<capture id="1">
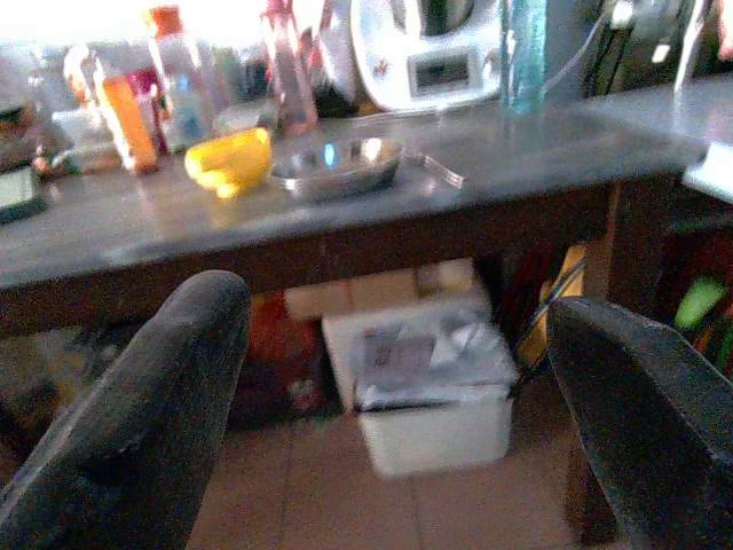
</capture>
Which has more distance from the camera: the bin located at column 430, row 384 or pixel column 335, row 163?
The bin located at column 430, row 384.

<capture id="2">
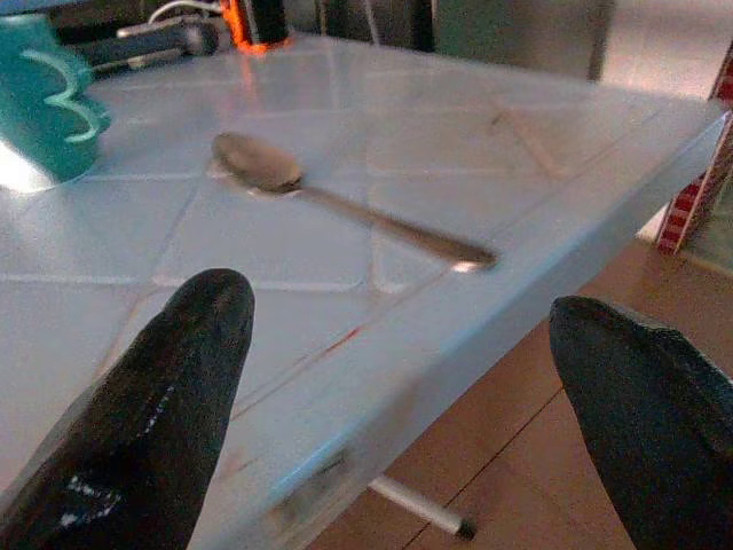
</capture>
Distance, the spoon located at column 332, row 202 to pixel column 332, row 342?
92 mm.

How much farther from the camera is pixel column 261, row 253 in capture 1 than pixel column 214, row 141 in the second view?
222 mm.

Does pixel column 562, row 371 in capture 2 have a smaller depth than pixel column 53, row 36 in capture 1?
Yes.

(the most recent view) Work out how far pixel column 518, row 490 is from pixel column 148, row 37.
900 mm.

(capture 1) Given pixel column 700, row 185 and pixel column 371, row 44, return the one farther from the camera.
Pixel column 371, row 44.

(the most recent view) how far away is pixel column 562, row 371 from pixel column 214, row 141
255 mm.

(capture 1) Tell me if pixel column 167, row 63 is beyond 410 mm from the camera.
Yes.

